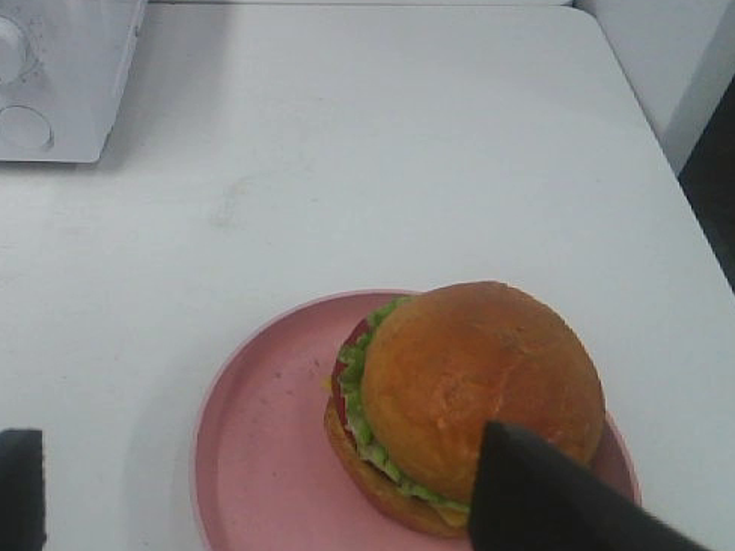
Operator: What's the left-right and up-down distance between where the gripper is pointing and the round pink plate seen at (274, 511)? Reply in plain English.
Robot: Move 1.2 cm right and 16.3 cm down to align with the round pink plate seen at (274, 511).
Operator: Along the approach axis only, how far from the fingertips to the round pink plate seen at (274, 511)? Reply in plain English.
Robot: 20.4 cm or so.
